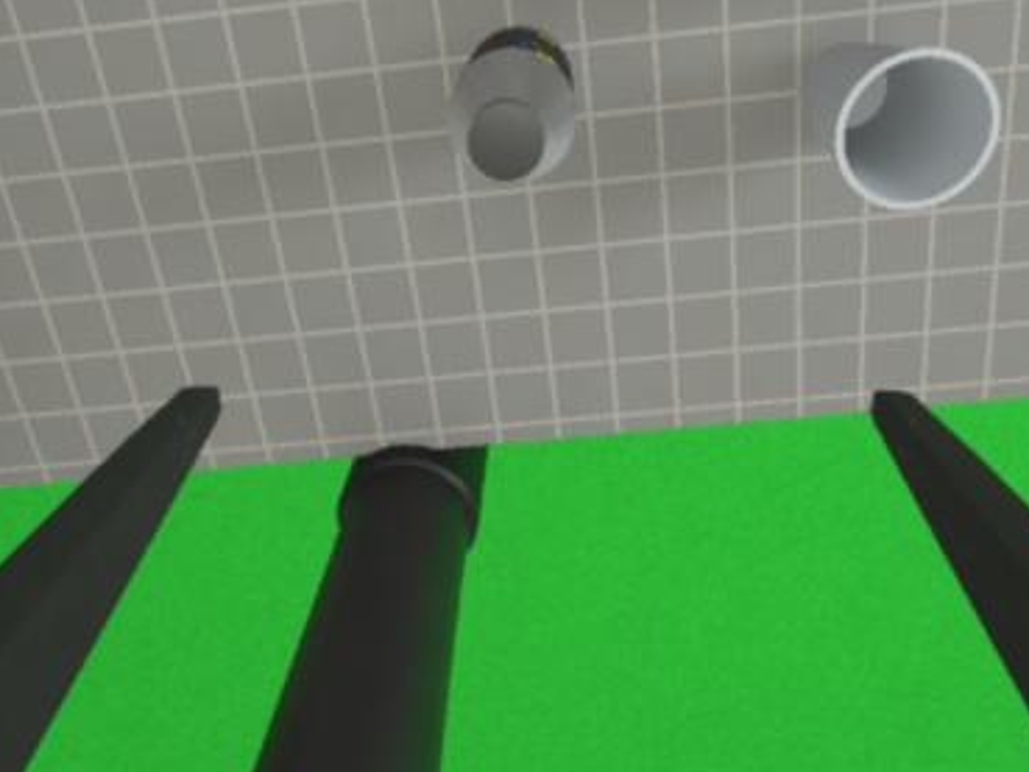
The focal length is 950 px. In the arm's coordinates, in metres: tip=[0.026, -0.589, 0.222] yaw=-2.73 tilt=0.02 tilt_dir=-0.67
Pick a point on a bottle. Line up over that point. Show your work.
Bottle: pixel (511, 121)
Spot straight below the gripper: (552, 71)
Error right in the image ~ -0.015 m
Error up in the image ~ -0.012 m
Image right, in the arm's axes = (cos(yaw), sin(yaw)) = (cos(-2.73), sin(-2.73)) = (-0.916, -0.400)
Image up, in the arm's axes = (-sin(yaw), cos(yaw)) = (0.400, -0.916)
Move = error right * image right + error up * image up = -0.015 * (-0.916, -0.400) + (-0.012) * (0.400, -0.916) = (0.009, 0.017) m
New position = tip + move = (0.026, -0.589) + (0.009, 0.017) = (0.035, -0.572) m
Length of the move = sqrt(0.009**2 + 0.017**2) = 0.019 m
Lined up before moving (within 0.02 m)? 0.019 < 0.02, so yes
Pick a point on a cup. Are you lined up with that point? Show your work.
Cup: pixel (902, 118)
Spot straight below the gripper: (552, 71)
Error right in the image ~ 0.175 m
Error up in the image ~ -0.033 m
Image right, in the arm's axes = (cos(yaw), sin(yaw)) = (cos(-2.73), sin(-2.73)) = (-0.916, -0.400)
Image up, in the arm's axes = (-sin(yaw), cos(yaw)) = (0.400, -0.916)
Move = error right * image right + error up * image up = 0.175 * (-0.916, -0.400) + (-0.033) * (0.400, -0.916) = (-0.173, -0.040) m
New position = tip + move = (0.026, -0.589) + (-0.173, -0.040) = (-0.147, -0.629) m
Length of the move = sqrt((-0.173)**2 + (-0.040)**2) = 0.178 m
Lined up (within 0.02 m)? 0.178 >= 0.02, so no
